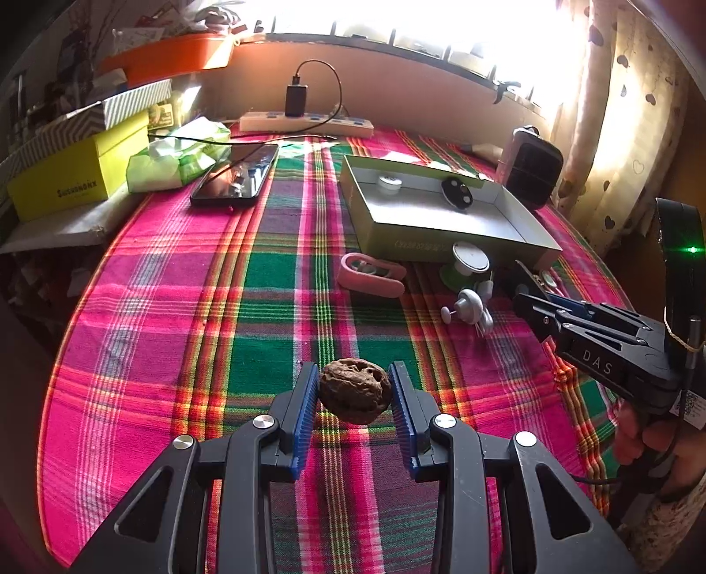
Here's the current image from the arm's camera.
How far is the spot at column 189, row 278 from me, looking through this camera?
1) 35.4 cm
2) 71.4 cm
3) 17.6 cm
4) 8.7 cm
3
Between the spot at column 212, row 505 and the spot at column 241, row 320, which is at greater depth?
1) the spot at column 241, row 320
2) the spot at column 212, row 505
1
At what distance from the camera does the brown walnut at column 355, row 391 appear?
1) 19.6 cm
2) 10.0 cm
2
Please tell me whether the spot at column 272, row 430 or the spot at column 351, row 516 is farther from the camera.
1) the spot at column 272, row 430
2) the spot at column 351, row 516
2
How far into the scene is the spot at column 145, row 405, counting from the camera?
1) 45.9 cm
2) 5.6 cm
3) 22.7 cm
4) 11.3 cm
4
Camera-to-spot at column 542, row 168 range?
1) 15.5 cm
2) 33.5 cm
2
